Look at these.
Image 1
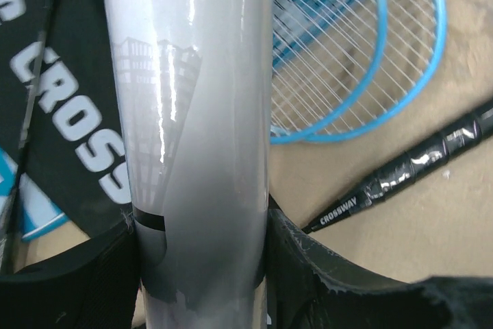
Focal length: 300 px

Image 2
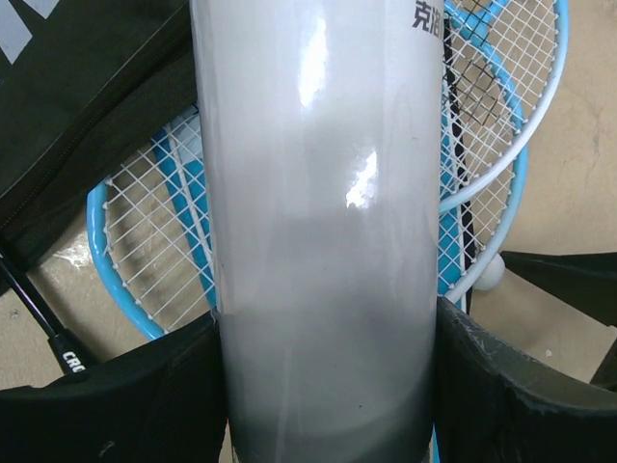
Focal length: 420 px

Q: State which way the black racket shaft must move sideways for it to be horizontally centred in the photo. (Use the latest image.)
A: Right.
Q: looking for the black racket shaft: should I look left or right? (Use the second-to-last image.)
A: Right.
